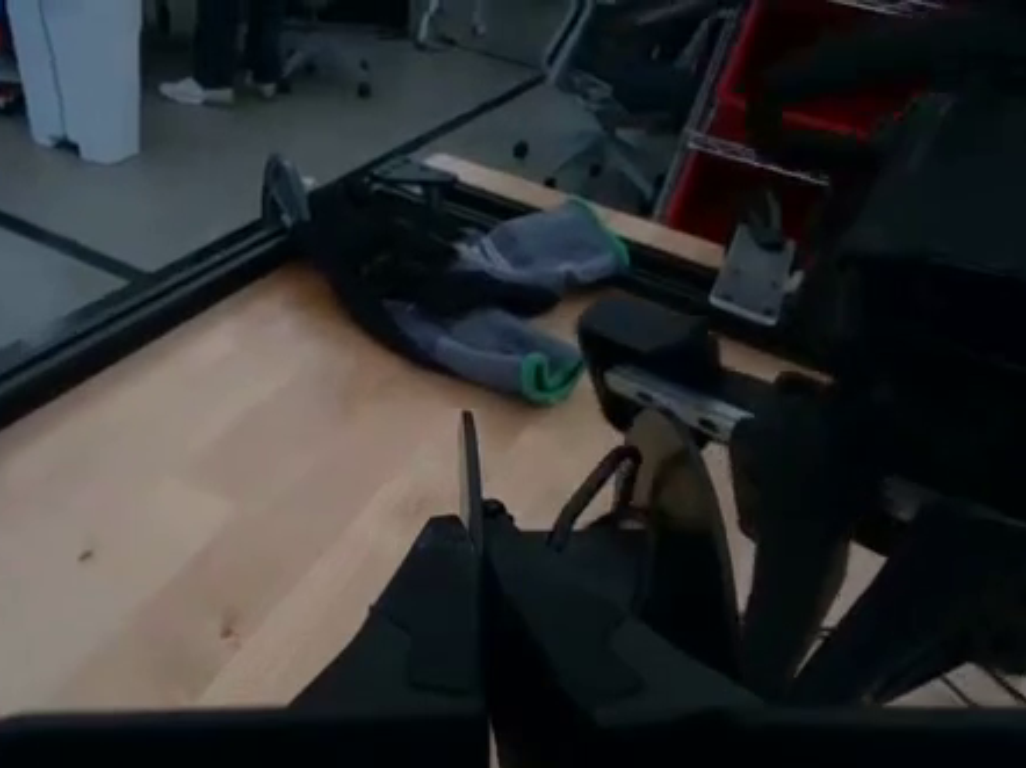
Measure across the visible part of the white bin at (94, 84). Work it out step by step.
Actual span ≈ 34.9 cm
Edges: (24, 82), (140, 82)
Span in pixels = 140 − 24 = 116 px
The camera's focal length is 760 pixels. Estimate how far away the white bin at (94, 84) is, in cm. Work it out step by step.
Depth = focal length × actual span / span in pixels = 760 × 34.9 / 116 = 228.7 cm
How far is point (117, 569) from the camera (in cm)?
31.2
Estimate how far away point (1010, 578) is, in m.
0.153
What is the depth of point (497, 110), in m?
3.544
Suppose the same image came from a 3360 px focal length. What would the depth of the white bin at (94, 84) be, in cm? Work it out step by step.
Depth = focal length × actual span / span in pixels = 3360 × 34.9 / 116 = 1010.9 cm
